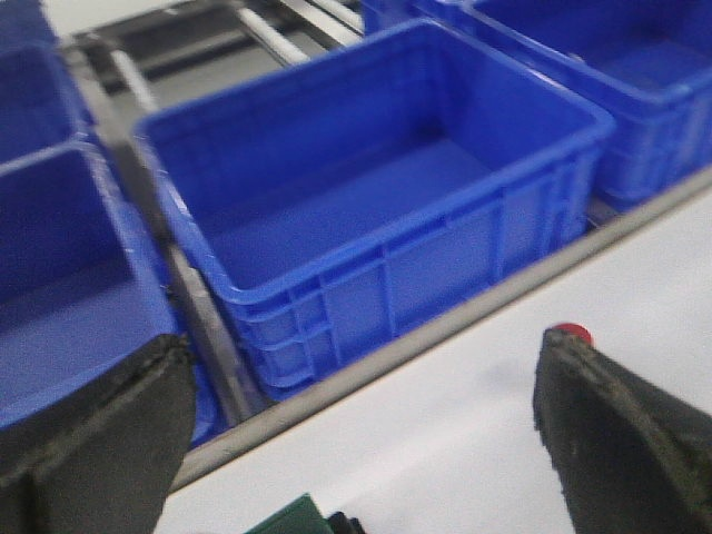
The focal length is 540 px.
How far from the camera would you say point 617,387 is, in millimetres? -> 83 millimetres
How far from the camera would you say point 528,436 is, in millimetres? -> 489 millimetres
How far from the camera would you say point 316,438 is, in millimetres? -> 525 millimetres
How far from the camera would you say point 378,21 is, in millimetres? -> 958 millimetres
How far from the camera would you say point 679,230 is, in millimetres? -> 662 millimetres
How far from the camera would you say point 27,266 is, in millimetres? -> 648 millimetres
